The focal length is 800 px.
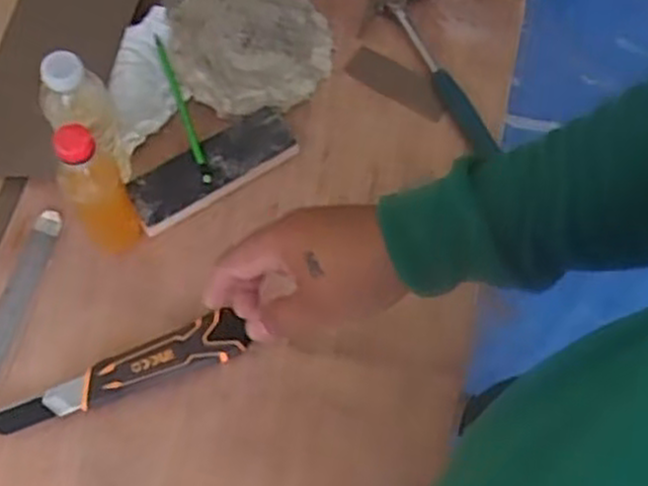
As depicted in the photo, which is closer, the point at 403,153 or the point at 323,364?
the point at 323,364

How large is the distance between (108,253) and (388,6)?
416 mm

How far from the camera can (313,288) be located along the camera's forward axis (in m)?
0.464

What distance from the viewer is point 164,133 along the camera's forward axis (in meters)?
0.824

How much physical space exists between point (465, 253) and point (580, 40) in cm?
133.8

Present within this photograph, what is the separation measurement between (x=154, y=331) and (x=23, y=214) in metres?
0.184

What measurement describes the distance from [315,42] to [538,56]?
87.5cm

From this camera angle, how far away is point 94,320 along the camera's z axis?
2.430 ft

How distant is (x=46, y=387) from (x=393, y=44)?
1.708 feet

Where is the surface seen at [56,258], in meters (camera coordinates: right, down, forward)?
(-0.265, 0.015, 0.773)

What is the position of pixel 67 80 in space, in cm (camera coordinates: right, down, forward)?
(-20.9, -13.3, 63.8)

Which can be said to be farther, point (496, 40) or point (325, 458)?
point (496, 40)

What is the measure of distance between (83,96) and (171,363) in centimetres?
24.9

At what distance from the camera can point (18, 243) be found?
777mm

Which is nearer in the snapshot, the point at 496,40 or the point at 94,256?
the point at 94,256

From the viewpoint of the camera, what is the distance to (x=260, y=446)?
27.89 inches

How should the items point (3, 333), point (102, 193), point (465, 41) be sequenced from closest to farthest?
1. point (102, 193)
2. point (3, 333)
3. point (465, 41)

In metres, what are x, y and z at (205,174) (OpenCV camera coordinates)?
(-0.118, -0.069, 0.793)

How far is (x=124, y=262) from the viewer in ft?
2.548

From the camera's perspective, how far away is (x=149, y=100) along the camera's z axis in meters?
0.833

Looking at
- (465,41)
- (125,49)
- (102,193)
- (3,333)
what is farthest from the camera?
(465,41)

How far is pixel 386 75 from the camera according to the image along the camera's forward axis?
0.881m

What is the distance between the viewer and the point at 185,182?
0.791 m
